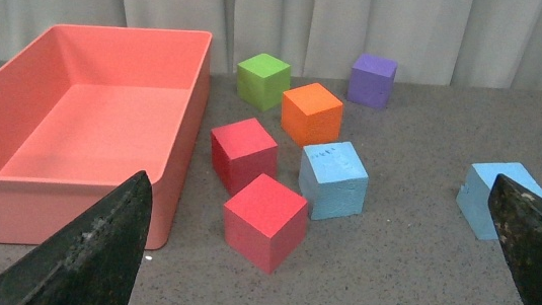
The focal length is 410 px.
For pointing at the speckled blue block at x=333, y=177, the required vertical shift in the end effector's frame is down.
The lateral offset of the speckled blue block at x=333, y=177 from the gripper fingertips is 0.046m to the right.
